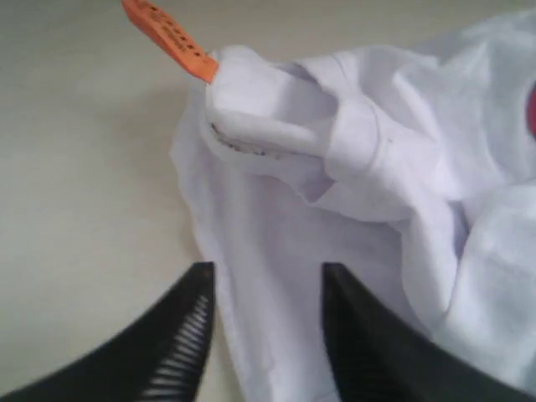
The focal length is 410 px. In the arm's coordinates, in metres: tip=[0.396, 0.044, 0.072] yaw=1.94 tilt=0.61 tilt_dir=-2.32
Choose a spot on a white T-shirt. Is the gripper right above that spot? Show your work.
White T-shirt: at (306, 196)
Spot straight below the gripper: (330, 277)
Gap right in the picture: about -0.010 m
Gap up in the picture: about 0.044 m
Picture right, in the arm's axes = (cos(yaw), sin(yaw)) = (cos(1.94), sin(1.94)) = (-0.361, 0.933)
Picture up, in the arm's axes = (-sin(yaw), cos(yaw)) = (-0.933, -0.361)
Move = gap right * picture right + gap up * picture up = -0.010 * (-0.361, 0.933) + 0.044 * (-0.933, -0.361) = (-0.037, -0.025) m
Target = tip + move = (0.396, 0.044) + (-0.037, -0.025) = (0.359, 0.019) m
Length of the move = sqrt((-0.037)^2 + (-0.025)^2) = 0.045 m
Lined up (within 0.02 m)? 0.045 >= 0.02, so no
